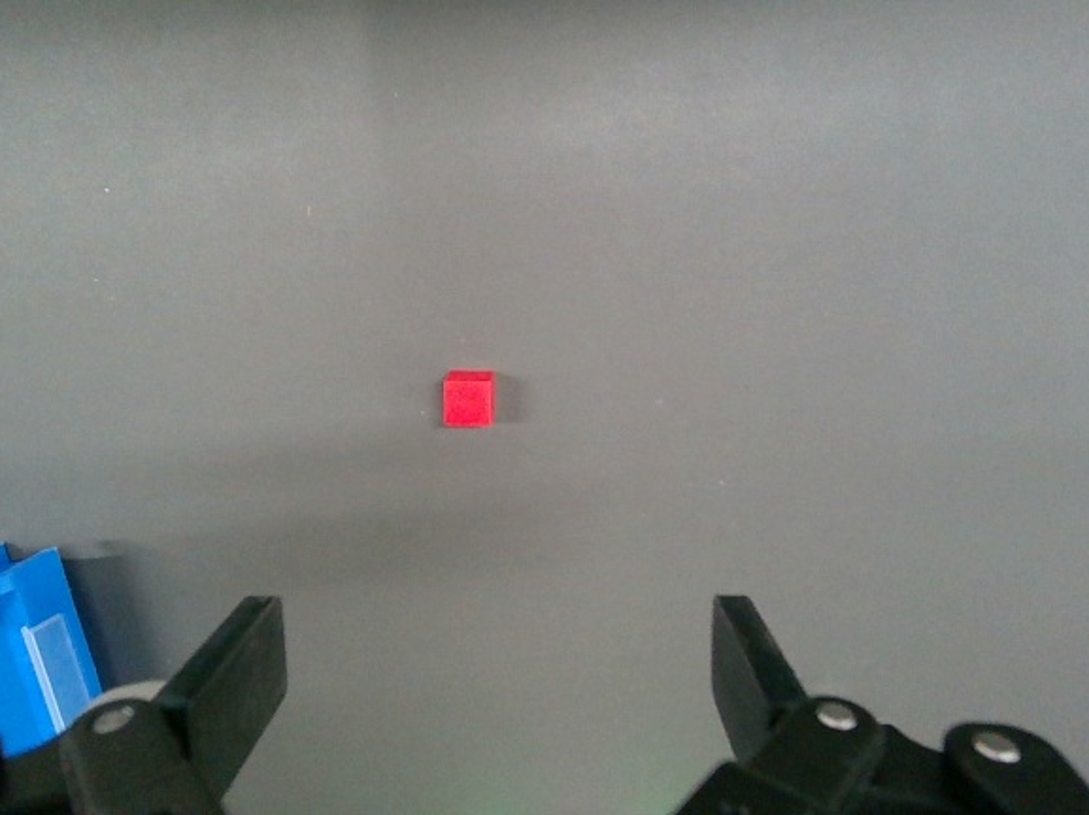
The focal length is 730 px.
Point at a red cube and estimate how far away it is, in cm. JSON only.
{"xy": [470, 391], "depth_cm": 54.9}
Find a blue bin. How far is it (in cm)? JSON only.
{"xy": [8, 668], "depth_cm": 61.3}
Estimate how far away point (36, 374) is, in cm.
58.3
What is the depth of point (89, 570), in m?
0.617
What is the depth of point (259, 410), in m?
0.588
